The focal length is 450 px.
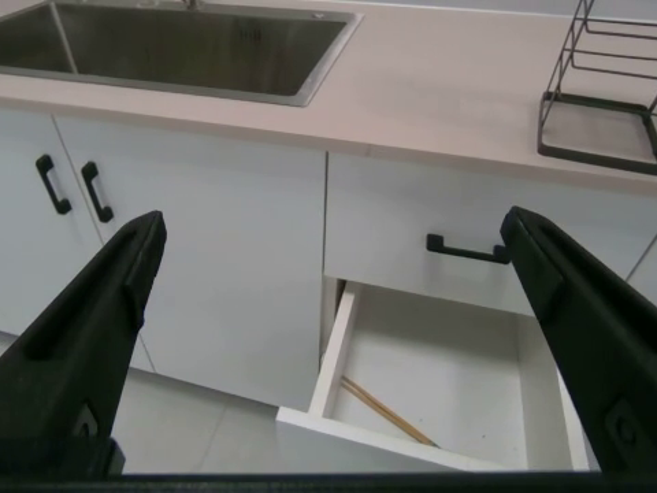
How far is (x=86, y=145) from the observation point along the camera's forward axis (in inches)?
23.67

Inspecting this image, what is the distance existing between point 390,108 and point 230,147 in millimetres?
205

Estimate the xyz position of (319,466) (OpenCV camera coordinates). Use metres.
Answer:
(-0.012, 0.264, 0.533)

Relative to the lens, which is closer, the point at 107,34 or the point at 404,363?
the point at 404,363

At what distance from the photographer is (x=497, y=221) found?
54.2cm

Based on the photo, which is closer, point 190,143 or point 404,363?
point 190,143

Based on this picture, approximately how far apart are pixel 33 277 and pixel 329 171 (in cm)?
65.6

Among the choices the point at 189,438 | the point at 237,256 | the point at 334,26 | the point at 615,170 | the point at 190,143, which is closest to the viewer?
the point at 615,170

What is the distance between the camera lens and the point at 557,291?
107 mm

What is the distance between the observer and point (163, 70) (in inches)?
37.61

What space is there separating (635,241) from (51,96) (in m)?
0.73

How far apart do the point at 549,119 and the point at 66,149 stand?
24.96 inches

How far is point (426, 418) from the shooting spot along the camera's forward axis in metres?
0.69

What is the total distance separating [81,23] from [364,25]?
1.981 feet

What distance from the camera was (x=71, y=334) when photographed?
8.2 centimetres

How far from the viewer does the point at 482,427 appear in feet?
2.25

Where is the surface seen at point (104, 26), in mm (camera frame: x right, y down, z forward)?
(-473, -463, 926)

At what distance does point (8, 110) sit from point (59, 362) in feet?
2.23

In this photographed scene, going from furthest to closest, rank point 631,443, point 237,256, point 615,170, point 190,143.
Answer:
point 237,256
point 190,143
point 615,170
point 631,443

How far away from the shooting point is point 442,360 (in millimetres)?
765

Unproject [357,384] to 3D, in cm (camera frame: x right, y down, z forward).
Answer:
(4.6, 22.2, 72.2)

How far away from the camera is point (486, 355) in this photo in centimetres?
77.7

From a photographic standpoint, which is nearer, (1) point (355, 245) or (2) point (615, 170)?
(2) point (615, 170)
